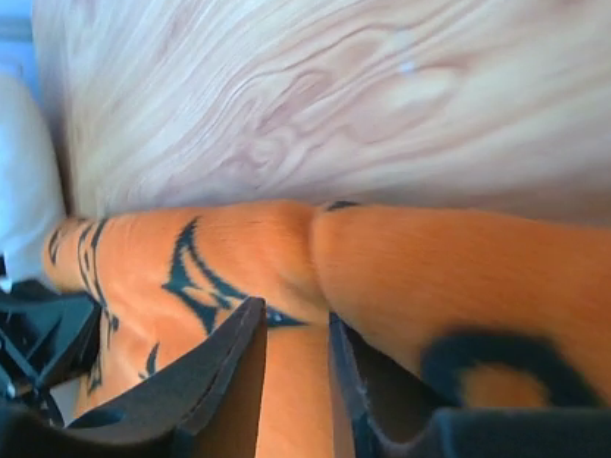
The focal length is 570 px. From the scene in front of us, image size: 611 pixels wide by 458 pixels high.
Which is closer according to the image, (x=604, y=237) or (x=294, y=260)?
(x=604, y=237)

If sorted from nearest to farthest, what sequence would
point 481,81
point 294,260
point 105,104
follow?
point 481,81, point 294,260, point 105,104

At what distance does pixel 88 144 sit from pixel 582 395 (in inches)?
20.29

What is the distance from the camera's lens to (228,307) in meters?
0.183

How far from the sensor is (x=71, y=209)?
66.9 centimetres

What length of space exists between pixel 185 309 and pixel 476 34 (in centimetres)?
14.6

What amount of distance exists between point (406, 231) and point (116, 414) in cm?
6.2

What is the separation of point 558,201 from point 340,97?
0.258 feet

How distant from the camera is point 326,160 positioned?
177 mm

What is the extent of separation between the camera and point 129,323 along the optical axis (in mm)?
299

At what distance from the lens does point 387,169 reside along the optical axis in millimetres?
151

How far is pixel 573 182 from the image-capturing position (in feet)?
0.338

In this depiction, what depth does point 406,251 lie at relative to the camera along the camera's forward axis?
0.107 m

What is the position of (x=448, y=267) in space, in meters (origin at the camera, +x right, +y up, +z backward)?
(0.025, -0.007, -0.099)

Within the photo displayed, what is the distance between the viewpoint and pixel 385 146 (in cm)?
15.0

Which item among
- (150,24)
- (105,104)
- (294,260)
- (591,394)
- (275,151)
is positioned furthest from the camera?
(105,104)

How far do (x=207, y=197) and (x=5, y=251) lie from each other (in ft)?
1.336

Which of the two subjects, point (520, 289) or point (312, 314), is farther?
point (312, 314)

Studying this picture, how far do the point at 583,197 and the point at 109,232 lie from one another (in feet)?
0.760

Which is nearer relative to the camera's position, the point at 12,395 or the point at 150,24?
the point at 150,24

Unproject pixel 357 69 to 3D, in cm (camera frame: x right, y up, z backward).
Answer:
(1.4, 4.4, -15.8)

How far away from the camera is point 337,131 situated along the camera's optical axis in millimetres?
170

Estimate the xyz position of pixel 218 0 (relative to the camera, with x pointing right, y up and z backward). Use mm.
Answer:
(-36, 94, -237)
